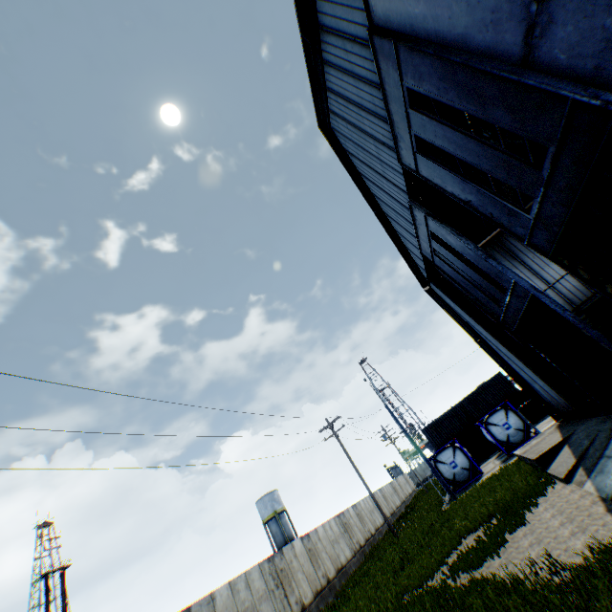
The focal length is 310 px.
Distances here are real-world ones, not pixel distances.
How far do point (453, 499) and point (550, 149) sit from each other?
2352 centimetres

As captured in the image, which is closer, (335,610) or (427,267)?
(335,610)

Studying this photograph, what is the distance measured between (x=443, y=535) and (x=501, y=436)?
13623 mm

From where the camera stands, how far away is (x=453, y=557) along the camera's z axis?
11.6 m

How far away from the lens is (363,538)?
26.8m

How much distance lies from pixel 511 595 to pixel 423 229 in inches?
506

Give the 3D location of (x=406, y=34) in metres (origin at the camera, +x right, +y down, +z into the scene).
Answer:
(2.35, -6.33, 7.14)

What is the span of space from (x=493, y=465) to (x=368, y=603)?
18.3 meters

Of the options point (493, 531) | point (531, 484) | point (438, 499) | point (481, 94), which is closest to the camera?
point (481, 94)

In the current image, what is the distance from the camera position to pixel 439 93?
24.3 feet

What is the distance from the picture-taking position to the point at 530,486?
12.3 metres

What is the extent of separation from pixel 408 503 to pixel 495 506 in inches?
1513

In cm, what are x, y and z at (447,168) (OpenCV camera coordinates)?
(432, -420, 938)

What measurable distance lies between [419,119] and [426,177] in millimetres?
2436

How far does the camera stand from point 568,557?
662 cm

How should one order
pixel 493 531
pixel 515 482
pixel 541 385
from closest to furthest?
1. pixel 493 531
2. pixel 515 482
3. pixel 541 385

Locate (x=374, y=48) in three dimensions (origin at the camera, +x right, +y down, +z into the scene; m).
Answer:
(1.83, -6.91, 8.20)

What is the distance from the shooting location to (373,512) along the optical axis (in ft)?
106

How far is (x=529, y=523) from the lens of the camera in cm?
971

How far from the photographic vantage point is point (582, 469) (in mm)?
10234

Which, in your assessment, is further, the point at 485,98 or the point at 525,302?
the point at 525,302

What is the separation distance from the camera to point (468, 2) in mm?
5465

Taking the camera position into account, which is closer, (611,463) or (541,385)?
(611,463)
